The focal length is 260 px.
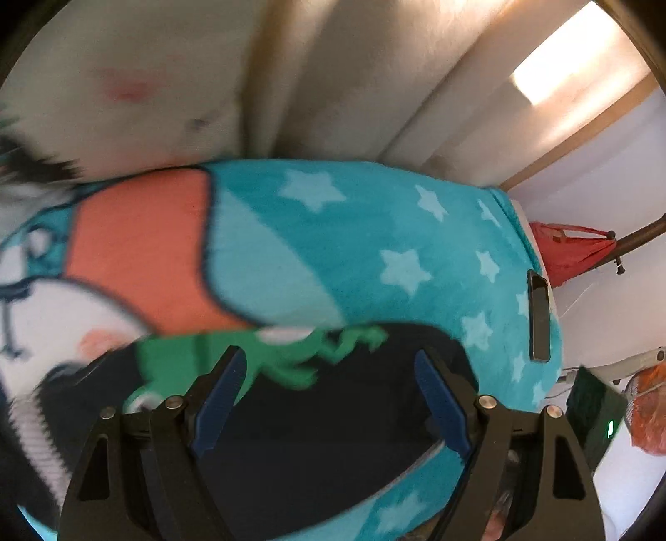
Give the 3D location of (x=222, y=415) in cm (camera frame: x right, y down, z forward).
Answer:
(-4.2, 5.3, 8.2)

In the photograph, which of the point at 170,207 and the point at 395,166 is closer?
the point at 170,207

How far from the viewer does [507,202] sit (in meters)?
0.37

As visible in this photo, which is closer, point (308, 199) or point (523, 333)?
point (308, 199)

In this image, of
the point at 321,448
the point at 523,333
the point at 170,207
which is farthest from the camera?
the point at 523,333

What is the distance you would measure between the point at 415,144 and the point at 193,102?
251 mm

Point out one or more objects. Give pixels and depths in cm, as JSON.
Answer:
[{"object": "dark phone-like slab", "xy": [539, 316], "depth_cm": 32.7}]

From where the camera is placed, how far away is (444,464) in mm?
184

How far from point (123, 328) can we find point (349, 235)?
0.20 meters

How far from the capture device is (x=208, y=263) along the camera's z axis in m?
0.17

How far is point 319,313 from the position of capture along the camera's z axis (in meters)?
0.19

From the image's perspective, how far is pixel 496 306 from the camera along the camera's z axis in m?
0.28

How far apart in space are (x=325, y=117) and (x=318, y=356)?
0.21 m

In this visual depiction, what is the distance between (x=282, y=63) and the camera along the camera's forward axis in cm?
13.4

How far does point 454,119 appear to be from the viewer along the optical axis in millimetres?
225

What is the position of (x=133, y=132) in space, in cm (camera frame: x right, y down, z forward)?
(-12.1, -8.8, 10.2)

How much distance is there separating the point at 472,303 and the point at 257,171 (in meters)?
0.26

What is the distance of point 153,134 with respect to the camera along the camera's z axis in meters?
0.12
